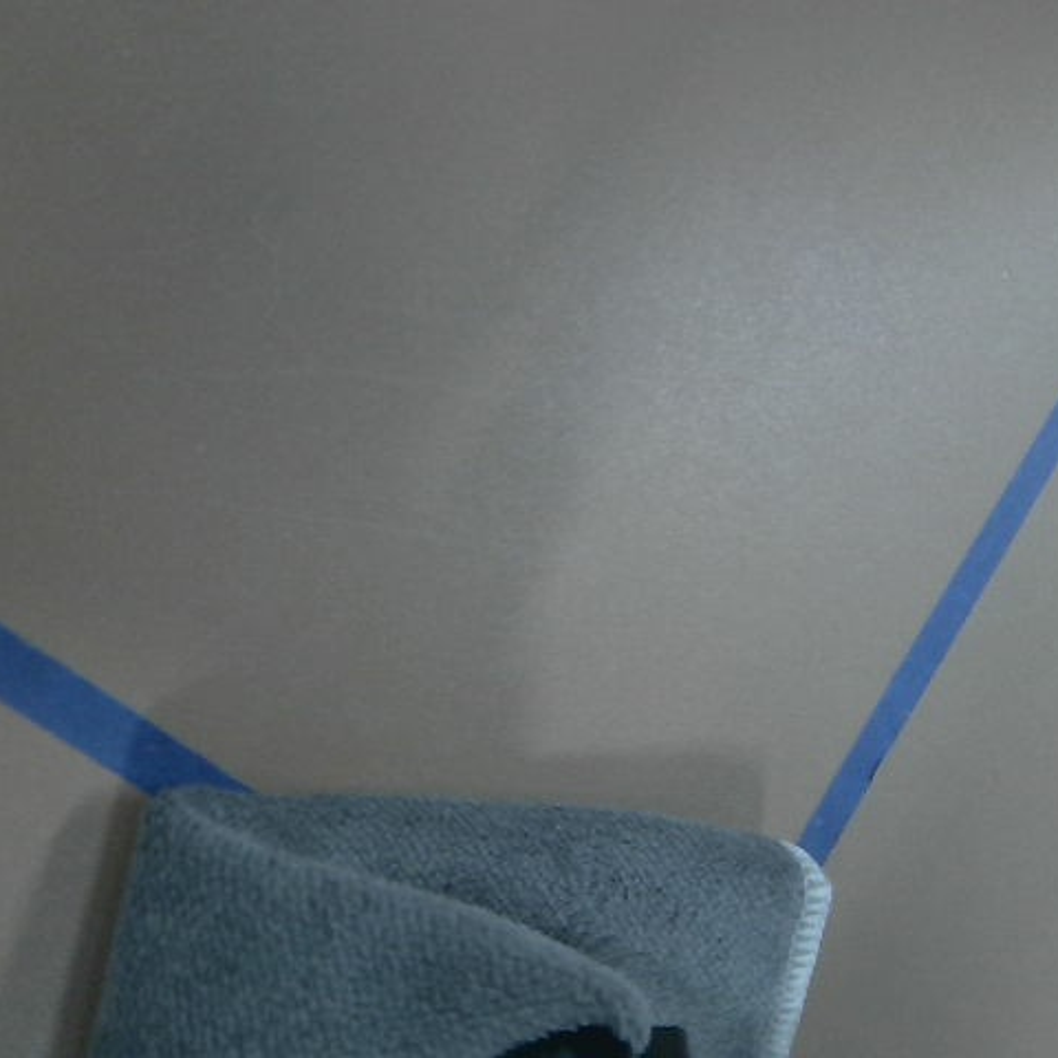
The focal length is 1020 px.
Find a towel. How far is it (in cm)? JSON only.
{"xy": [322, 926], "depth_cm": 17.0}
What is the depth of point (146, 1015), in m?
0.169
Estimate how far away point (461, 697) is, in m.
0.206
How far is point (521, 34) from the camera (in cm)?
20.5
